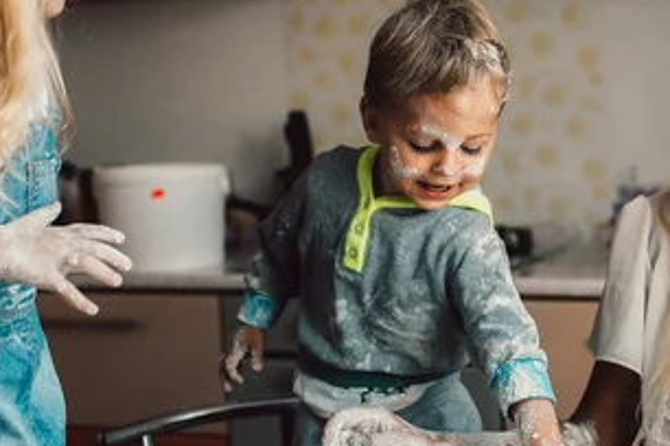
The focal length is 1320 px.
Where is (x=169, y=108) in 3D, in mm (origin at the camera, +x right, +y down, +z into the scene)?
(-436, -304, 3493)

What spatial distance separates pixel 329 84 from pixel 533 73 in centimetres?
53

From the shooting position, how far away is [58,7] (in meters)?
1.42

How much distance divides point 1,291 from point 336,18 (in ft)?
6.39

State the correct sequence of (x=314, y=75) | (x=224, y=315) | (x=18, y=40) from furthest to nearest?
(x=314, y=75)
(x=224, y=315)
(x=18, y=40)

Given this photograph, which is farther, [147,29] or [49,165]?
[147,29]

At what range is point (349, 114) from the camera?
3251 mm

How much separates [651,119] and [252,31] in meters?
1.04

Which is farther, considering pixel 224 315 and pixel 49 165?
pixel 224 315

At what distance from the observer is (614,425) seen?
1.53 m

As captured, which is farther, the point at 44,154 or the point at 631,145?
the point at 631,145

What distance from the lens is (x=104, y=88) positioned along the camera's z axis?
11.8 ft

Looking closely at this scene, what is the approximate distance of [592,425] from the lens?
151 centimetres

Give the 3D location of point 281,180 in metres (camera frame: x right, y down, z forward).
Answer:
(-0.13, -0.10, 3.23)

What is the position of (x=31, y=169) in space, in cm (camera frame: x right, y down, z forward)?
(-33, -6, 145)

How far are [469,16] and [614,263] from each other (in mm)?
344

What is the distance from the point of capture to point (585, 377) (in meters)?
2.41

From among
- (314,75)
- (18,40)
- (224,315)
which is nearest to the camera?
(18,40)

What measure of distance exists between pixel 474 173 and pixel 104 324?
1.62m

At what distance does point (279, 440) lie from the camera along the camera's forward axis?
8.97 ft

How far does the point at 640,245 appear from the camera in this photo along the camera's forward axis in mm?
1522

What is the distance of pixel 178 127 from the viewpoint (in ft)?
11.4

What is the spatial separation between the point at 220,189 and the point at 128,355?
433mm
